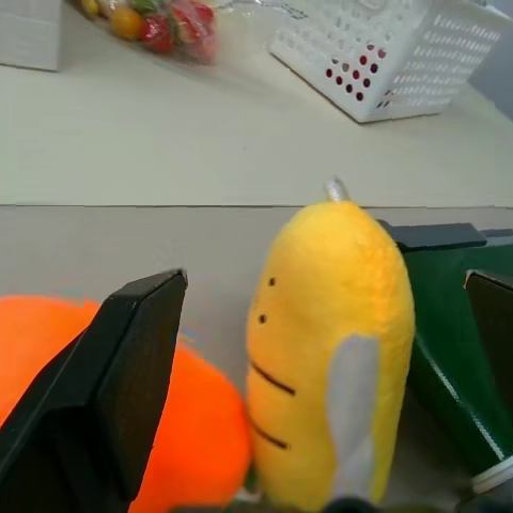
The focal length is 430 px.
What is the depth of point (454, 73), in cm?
47.5
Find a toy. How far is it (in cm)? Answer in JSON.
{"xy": [330, 317], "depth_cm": 10.8}
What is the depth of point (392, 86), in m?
0.413
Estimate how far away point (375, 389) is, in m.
0.103
